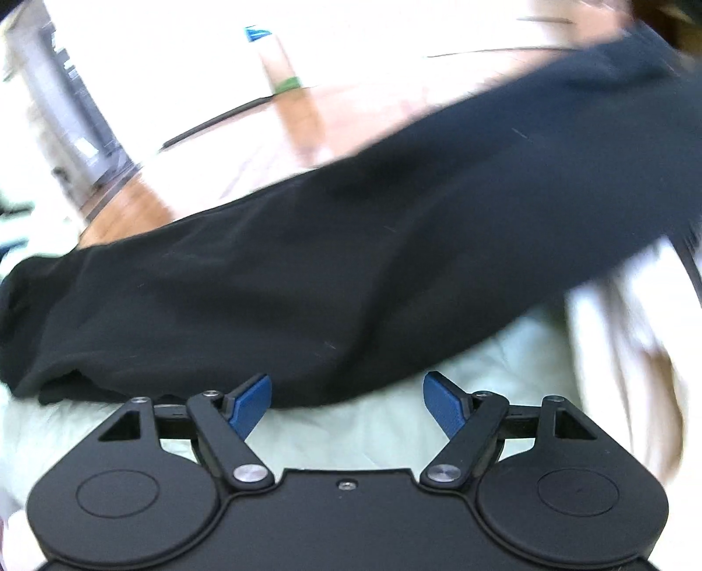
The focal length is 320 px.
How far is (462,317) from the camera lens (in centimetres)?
17.1

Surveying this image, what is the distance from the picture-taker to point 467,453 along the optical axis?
0.202 ft

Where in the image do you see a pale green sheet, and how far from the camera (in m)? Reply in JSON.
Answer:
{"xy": [505, 352], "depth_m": 0.171}

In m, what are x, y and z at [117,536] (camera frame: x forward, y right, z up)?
(0.033, -0.036, -0.037)

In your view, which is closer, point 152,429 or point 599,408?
point 152,429

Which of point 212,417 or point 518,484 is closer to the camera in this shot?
point 518,484

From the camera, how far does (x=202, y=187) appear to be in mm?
579

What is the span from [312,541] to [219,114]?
161.2 centimetres

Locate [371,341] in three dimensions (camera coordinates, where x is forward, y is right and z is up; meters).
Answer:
(0.191, 0.016, -0.022)

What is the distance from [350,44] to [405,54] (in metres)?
0.206

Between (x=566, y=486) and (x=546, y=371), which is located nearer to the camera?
(x=566, y=486)

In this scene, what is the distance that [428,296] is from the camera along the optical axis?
0.597 feet

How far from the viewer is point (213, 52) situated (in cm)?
101.2

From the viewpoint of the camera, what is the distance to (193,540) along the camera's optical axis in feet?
0.122

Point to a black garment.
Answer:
[334, 264]

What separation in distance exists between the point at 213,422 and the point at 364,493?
0.044 m

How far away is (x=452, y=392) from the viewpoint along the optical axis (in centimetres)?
9.9

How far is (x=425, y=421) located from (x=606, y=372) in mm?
103

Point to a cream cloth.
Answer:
(628,334)

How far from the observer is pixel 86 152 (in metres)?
1.694
